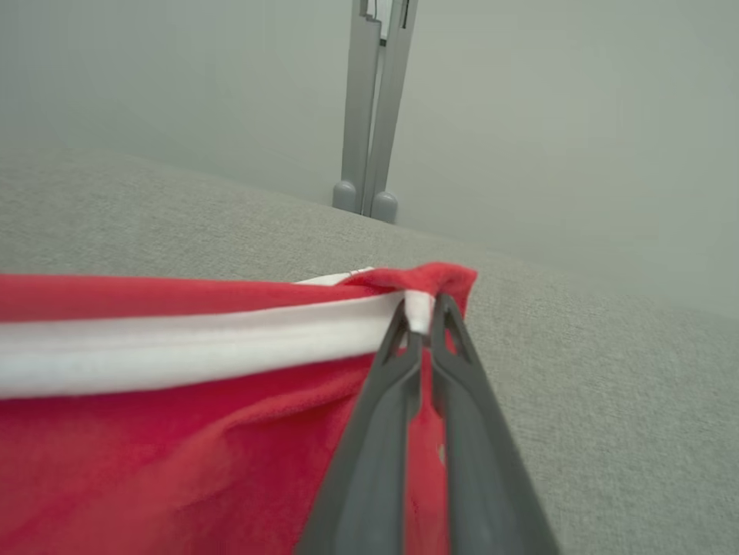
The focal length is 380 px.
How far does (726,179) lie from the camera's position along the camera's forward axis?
1.473 feet

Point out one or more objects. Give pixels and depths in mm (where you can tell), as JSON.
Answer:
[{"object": "grey metal post", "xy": [364, 108], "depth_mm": 539}, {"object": "garment", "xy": [150, 448]}]

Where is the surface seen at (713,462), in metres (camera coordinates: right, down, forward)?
(0.190, 0.103, 0.185)

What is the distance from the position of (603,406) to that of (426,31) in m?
0.461

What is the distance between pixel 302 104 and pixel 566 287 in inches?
17.79

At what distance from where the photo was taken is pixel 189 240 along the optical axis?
26.2 centimetres

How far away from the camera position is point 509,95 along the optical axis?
1.551 feet

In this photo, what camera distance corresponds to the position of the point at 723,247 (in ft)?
1.649

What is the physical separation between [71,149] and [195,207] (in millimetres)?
146

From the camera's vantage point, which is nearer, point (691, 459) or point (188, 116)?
point (691, 459)

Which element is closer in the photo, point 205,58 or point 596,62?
point 596,62

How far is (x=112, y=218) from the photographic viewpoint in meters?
0.269

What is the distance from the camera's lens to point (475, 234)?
61.1 centimetres

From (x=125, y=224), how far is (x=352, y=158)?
383 mm

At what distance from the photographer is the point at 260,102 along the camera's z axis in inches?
22.71

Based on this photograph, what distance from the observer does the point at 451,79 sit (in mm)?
483

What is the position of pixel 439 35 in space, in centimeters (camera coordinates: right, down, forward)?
(8.7, -30.0, 45.7)
